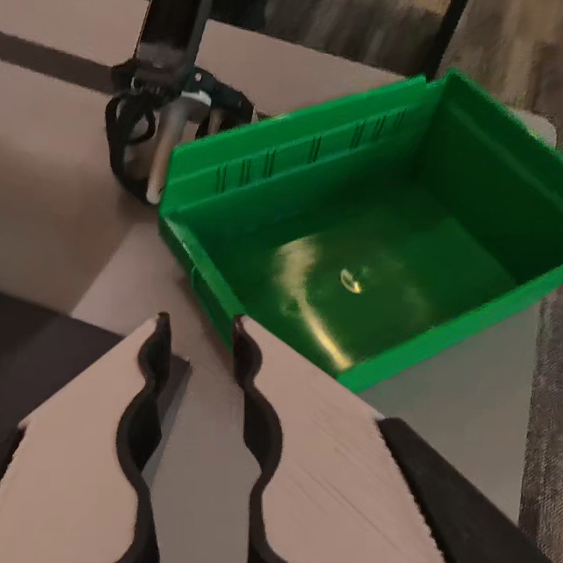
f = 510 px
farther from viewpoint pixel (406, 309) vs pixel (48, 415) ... Pixel (406, 309).
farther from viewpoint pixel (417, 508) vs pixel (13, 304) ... Pixel (13, 304).
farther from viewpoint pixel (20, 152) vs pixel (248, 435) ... Pixel (20, 152).
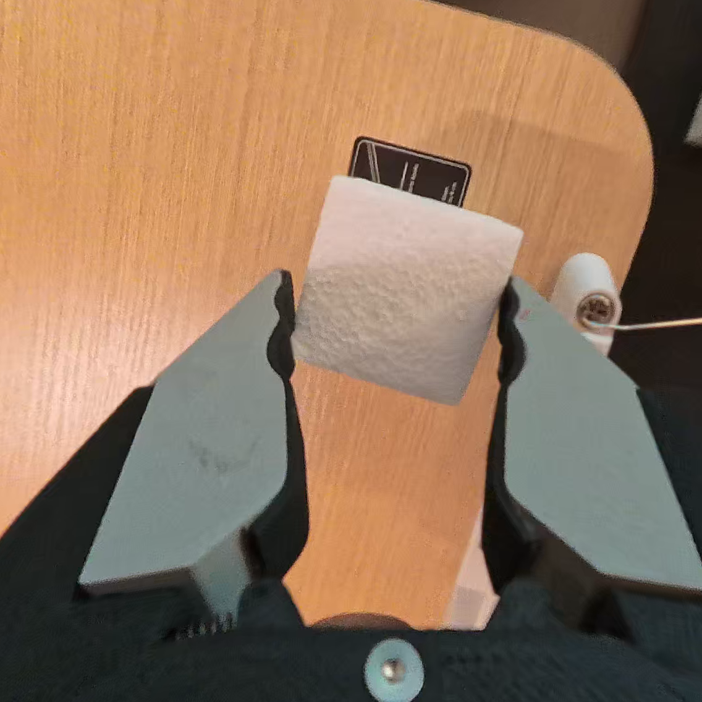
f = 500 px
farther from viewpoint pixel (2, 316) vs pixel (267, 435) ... Pixel (2, 316).
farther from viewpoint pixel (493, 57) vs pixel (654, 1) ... Pixel (654, 1).
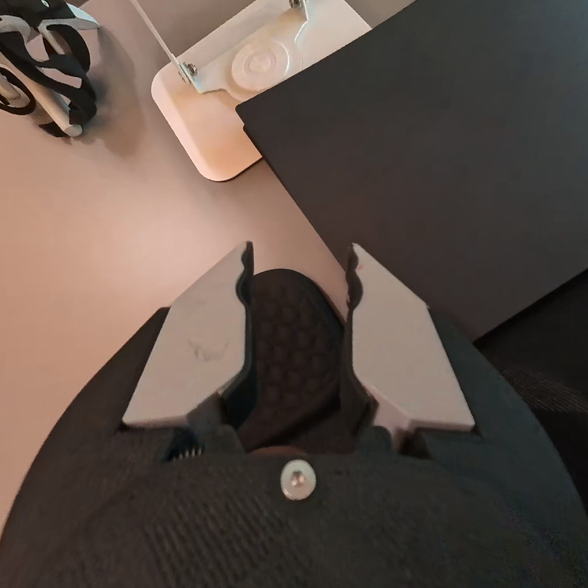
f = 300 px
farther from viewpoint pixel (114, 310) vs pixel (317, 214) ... Pixel (114, 310).
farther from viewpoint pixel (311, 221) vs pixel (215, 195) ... Pixel (215, 195).
